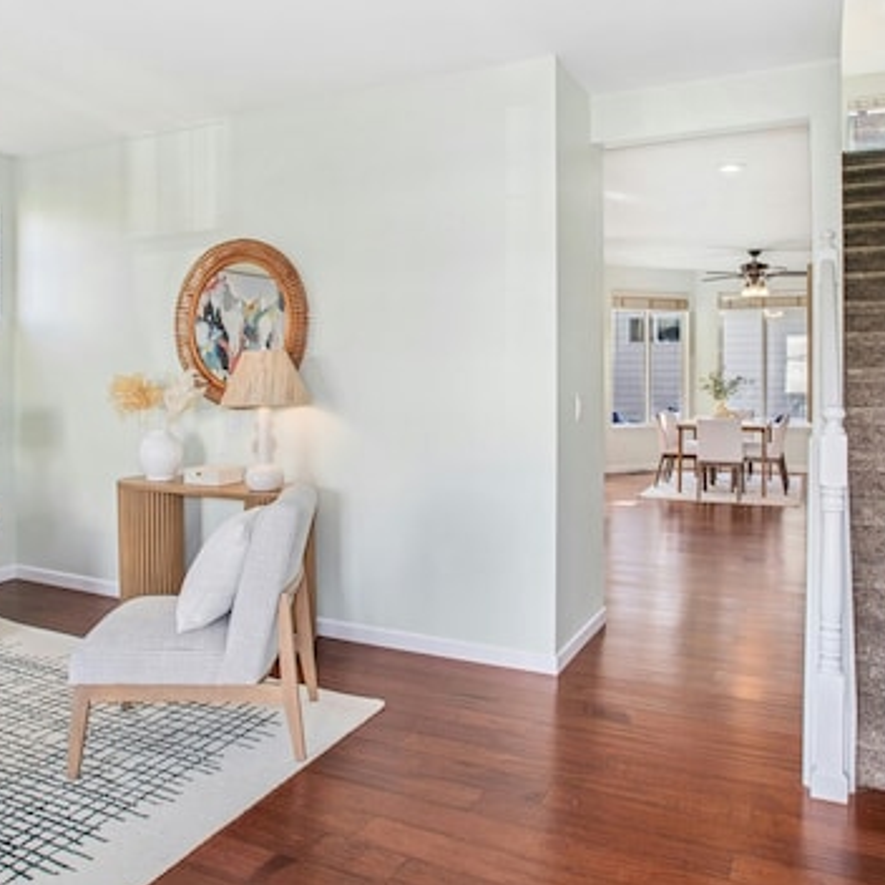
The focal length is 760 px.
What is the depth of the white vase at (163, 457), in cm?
398.4
